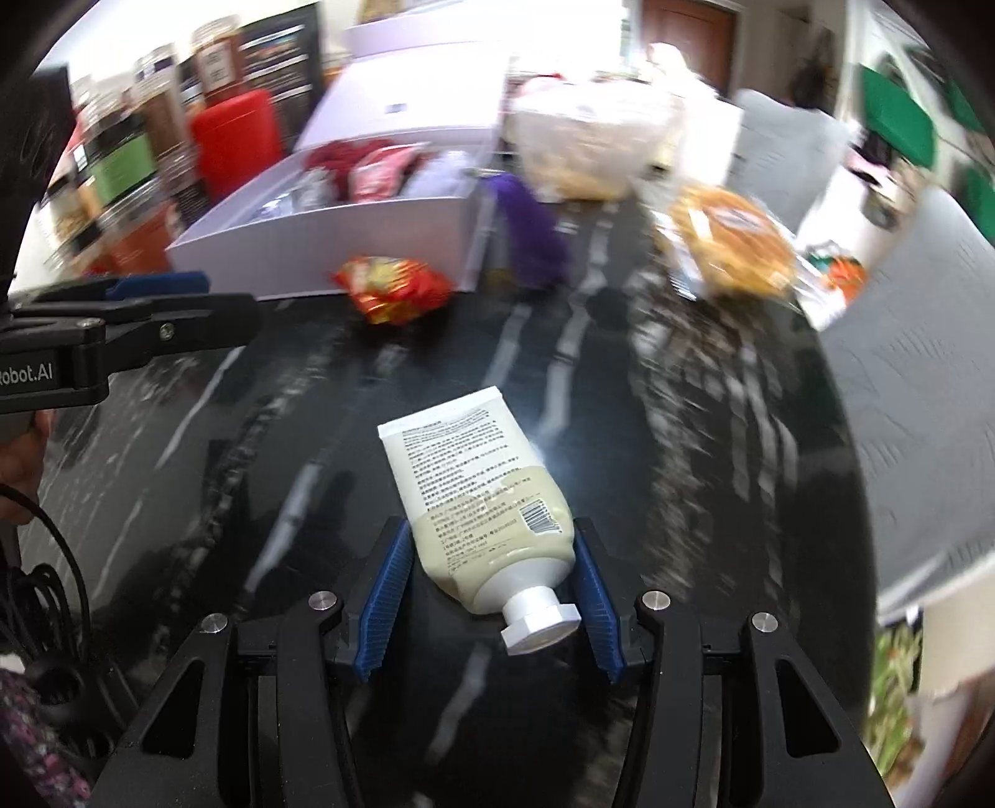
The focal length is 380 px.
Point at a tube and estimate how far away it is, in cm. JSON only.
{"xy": [485, 497], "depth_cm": 11.6}
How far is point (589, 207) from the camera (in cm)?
29.2
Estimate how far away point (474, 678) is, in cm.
10.1
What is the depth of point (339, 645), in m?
0.064
